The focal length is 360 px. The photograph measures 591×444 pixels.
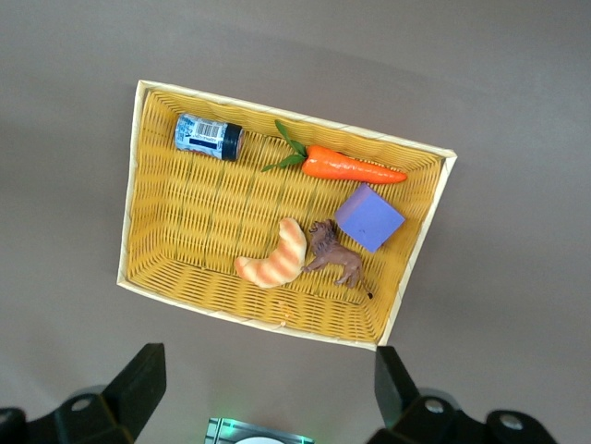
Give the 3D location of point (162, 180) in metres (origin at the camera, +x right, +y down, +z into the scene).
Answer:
(-0.189, -0.060, 0.501)

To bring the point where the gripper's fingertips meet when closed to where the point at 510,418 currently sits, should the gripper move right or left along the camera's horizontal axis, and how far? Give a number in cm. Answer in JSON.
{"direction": "right", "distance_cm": 6.8}

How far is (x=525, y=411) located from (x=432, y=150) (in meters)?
0.492

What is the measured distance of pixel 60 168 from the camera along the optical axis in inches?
20.21

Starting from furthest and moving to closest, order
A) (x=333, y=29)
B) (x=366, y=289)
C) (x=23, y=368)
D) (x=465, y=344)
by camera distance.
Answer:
(x=23, y=368) → (x=465, y=344) → (x=366, y=289) → (x=333, y=29)

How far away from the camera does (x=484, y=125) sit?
47.4 cm

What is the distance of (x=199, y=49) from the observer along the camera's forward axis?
18.13 inches

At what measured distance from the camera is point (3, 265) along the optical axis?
56.1 centimetres

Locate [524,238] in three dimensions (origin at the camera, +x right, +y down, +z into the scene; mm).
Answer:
(329, 21, 516)

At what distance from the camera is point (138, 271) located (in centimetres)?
50.5

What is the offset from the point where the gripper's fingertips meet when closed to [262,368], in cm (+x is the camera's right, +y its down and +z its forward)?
(-4.8, 18.5, 43.7)

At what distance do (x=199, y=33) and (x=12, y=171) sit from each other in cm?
34.1

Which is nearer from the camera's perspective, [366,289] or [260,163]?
[260,163]

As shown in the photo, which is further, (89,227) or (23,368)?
(23,368)

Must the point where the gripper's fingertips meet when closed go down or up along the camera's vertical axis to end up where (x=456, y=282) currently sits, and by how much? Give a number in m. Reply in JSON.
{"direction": "down", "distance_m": 0.030}

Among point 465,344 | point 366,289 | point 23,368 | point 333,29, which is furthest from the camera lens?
point 23,368

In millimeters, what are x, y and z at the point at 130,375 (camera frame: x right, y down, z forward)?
(-57, 52, 121)

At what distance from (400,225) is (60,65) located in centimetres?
50.9

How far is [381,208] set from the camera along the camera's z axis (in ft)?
1.494

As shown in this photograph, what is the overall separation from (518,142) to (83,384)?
796 mm

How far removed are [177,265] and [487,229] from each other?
460 millimetres

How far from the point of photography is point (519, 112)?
1.537ft

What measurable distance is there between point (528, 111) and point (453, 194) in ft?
0.463

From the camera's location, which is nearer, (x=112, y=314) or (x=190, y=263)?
(x=190, y=263)

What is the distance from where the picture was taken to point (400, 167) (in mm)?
493

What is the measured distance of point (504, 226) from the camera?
51.2cm

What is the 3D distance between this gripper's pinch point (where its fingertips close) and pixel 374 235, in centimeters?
32.2
